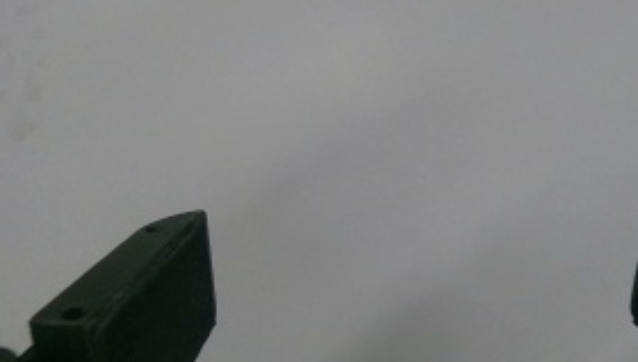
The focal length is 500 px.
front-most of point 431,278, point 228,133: point 431,278
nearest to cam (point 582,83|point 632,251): point 632,251
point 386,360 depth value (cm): 14.3
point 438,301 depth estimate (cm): 14.9
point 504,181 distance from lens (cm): 16.6
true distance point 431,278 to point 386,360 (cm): 2.9
